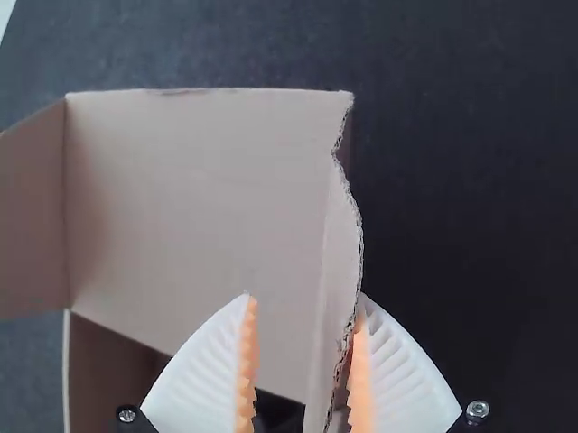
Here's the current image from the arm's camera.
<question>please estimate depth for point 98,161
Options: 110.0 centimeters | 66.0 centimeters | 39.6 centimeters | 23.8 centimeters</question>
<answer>23.8 centimeters</answer>
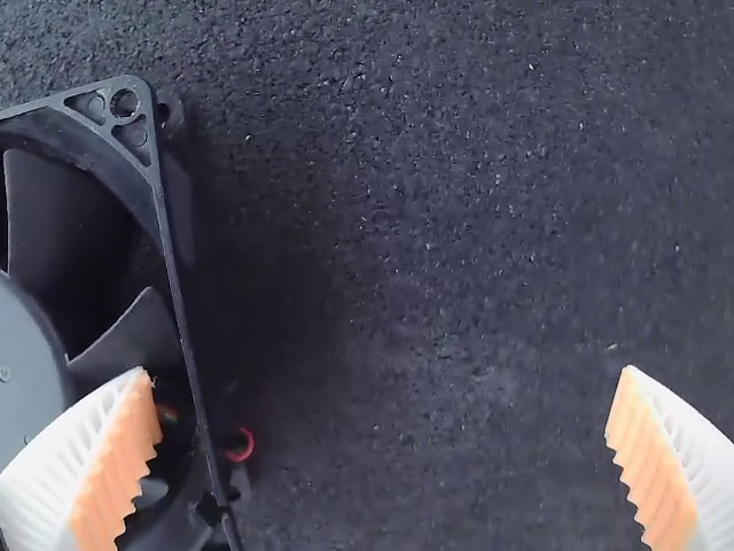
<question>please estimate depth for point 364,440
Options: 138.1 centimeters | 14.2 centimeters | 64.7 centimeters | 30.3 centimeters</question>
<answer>14.2 centimeters</answer>
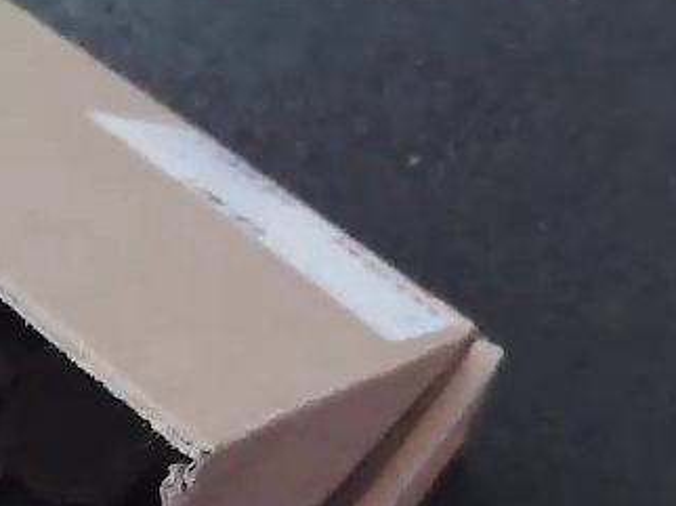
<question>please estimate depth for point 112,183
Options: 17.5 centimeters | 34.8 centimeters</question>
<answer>17.5 centimeters</answer>
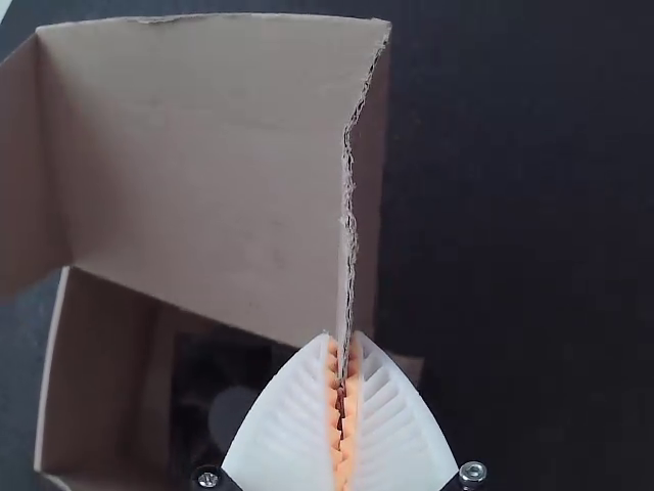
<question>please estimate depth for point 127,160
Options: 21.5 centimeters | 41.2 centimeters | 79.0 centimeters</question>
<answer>21.5 centimeters</answer>
